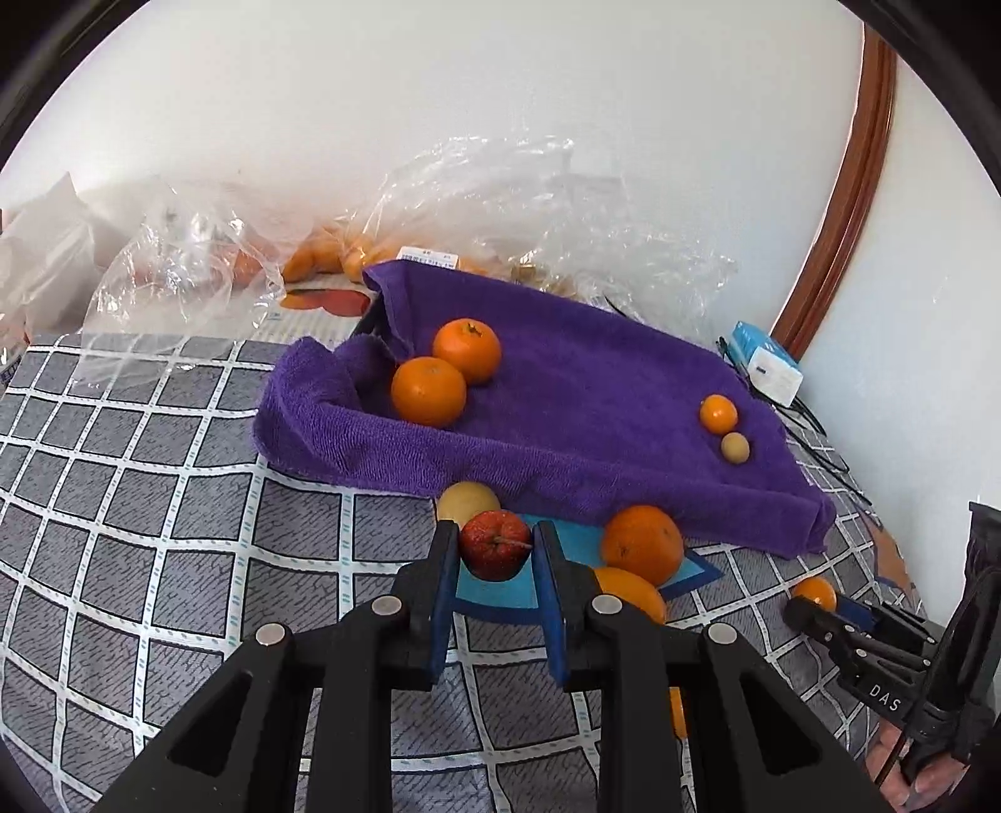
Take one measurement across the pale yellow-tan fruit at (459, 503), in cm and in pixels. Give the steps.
Real size ≈ 2.4 cm
Endpoints: (437, 515), (490, 489)
Size in pixels = sqrt((490 - 437)^2 + (515 - 489)^2) = 59 px
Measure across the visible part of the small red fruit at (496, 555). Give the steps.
Real size ≈ 2.2 cm
Endpoints: (493, 510), (498, 582)
Size in pixels = sqrt((498 - 493)^2 + (582 - 510)^2) = 72 px
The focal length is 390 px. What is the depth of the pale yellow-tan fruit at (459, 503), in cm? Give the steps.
Depth = focal length * real size / size in pixels = 390 * 2.4 / 59 = 15.9 cm
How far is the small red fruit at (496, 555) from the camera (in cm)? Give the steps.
Depth = focal length * real size / size in pixels = 390 * 2.2 / 72 = 11.9 cm
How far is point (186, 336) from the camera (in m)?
0.184
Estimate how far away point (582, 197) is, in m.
0.364
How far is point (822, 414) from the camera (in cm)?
49.1
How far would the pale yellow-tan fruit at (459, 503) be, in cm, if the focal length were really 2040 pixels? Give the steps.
Depth = focal length * real size / size in pixels = 2040 * 2.4 / 59 = 83.0 cm
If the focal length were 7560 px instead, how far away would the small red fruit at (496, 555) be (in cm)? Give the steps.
Depth = focal length * real size / size in pixels = 7560 * 2.2 / 72 = 231.0 cm
